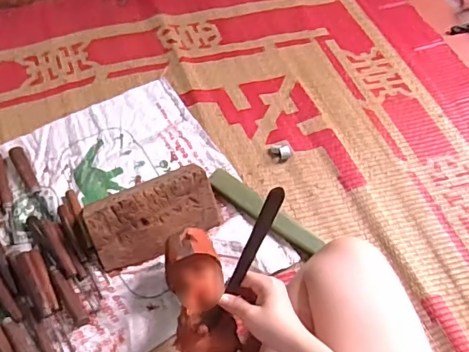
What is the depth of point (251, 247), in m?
0.571
